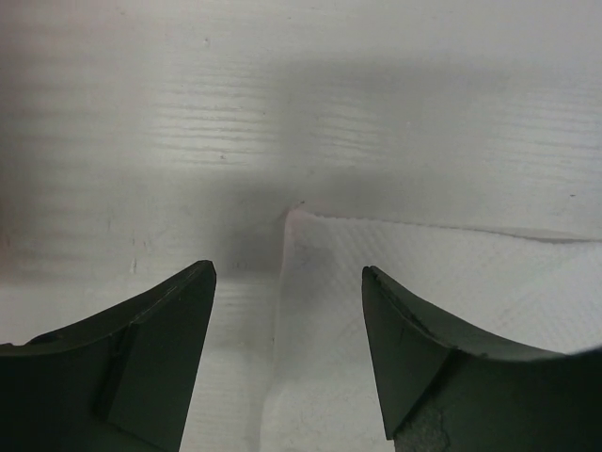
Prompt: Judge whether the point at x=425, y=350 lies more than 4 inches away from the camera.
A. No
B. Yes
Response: A

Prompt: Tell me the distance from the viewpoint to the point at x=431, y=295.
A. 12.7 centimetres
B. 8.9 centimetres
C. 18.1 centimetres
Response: C

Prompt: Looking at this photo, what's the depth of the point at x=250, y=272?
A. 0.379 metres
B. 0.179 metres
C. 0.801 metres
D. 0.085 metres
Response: B

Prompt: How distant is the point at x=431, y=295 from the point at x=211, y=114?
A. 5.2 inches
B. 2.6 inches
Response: A

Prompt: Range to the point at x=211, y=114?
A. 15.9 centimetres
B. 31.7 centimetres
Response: A

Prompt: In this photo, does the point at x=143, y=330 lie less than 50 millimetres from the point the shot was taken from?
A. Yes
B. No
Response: B

